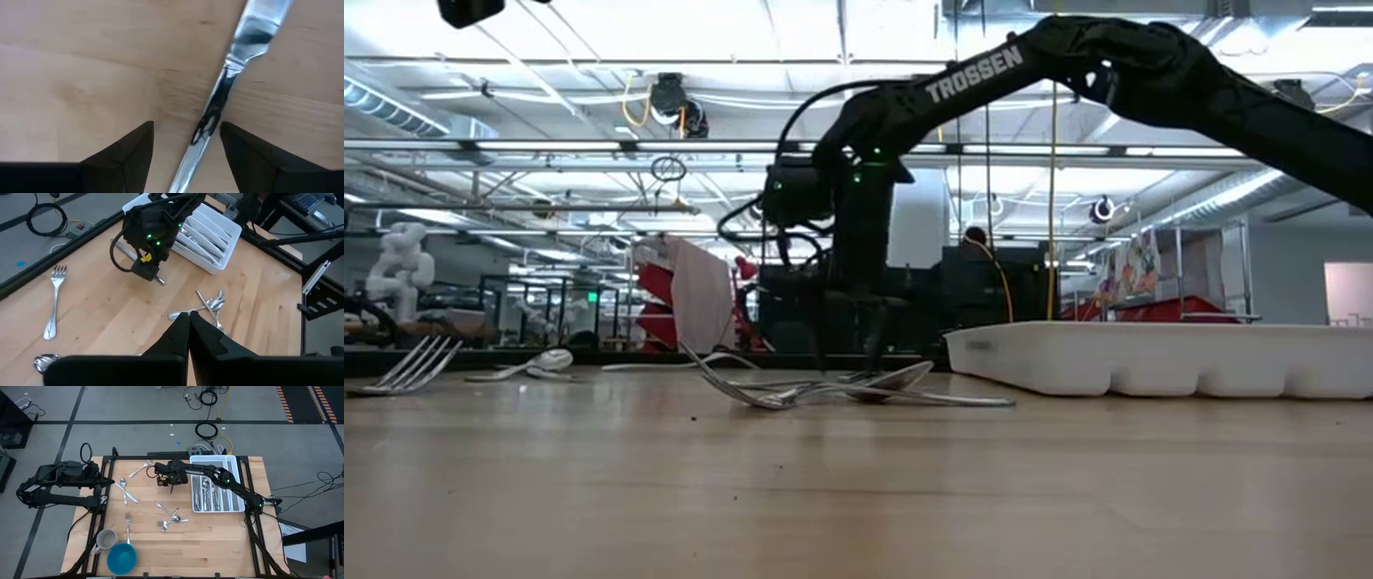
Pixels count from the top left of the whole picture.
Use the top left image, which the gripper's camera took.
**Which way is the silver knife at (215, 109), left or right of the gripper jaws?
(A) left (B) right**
(B)

